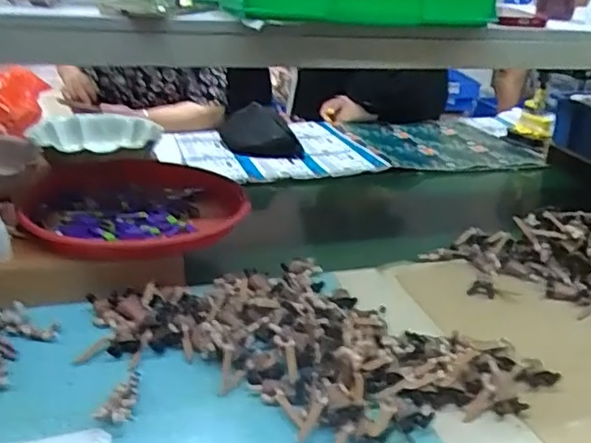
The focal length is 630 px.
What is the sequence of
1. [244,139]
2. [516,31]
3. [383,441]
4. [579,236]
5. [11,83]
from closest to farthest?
[383,441], [516,31], [579,236], [11,83], [244,139]

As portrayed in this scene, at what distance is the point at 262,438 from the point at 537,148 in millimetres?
1211

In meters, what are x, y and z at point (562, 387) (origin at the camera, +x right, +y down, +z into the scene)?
(0.309, 0.192, 0.718)

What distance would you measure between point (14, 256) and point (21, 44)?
272mm

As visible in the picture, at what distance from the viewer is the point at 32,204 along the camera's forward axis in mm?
898

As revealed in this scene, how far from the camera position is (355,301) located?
849mm

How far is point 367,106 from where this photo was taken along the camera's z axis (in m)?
1.740

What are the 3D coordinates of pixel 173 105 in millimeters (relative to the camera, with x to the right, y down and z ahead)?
(-267, -255, 1410)

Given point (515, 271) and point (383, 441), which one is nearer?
point (383, 441)

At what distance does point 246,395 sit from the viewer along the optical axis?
0.687 m

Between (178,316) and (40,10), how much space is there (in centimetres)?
37.2

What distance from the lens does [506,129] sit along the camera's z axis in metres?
1.693

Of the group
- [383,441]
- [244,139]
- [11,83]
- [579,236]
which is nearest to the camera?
[383,441]

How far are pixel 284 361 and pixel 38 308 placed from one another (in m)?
0.307

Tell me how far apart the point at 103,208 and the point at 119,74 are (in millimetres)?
638

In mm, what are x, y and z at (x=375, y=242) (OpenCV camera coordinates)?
(138, 36, 1090)

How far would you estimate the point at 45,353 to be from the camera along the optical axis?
0.730 meters

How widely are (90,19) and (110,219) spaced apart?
28.1 cm

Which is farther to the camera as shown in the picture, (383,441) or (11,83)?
(11,83)

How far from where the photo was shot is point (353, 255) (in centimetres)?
108.7

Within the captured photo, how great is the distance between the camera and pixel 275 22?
714 millimetres

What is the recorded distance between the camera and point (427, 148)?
5.084 ft

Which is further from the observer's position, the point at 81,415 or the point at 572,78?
the point at 572,78
